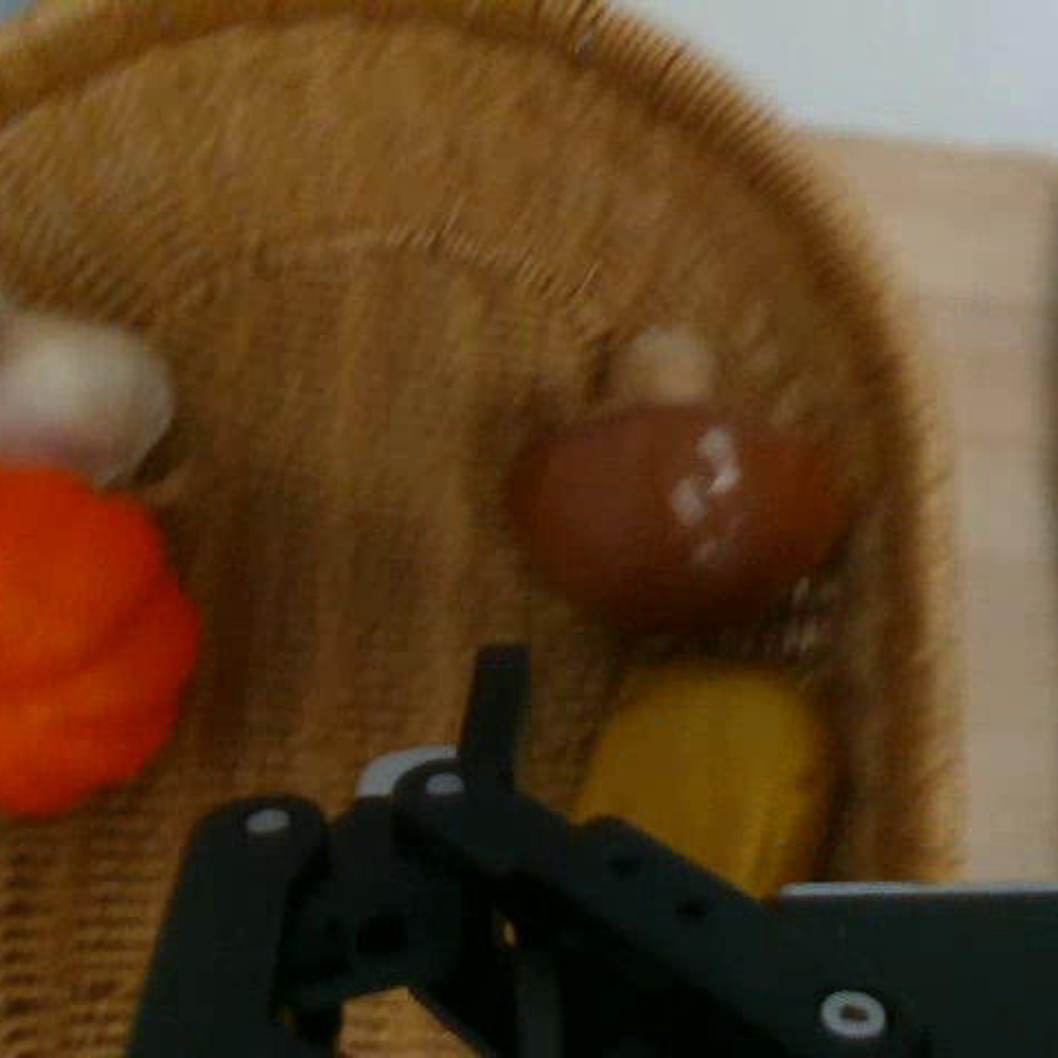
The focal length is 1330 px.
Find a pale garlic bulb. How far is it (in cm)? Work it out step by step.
Pixel: (62, 391)
Endpoints: (53, 464), (85, 320)
Size in pixels = sqrt((85 - 53)^2 + (464 - 320)^2) = 148 px
True size ≈ 3.6 cm
Depth = focal length * true size / size in pixels = 1330 * 3.6 / 148 = 32.4 cm
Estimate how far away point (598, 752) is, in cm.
30.6
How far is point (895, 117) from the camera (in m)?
0.386
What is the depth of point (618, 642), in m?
0.346
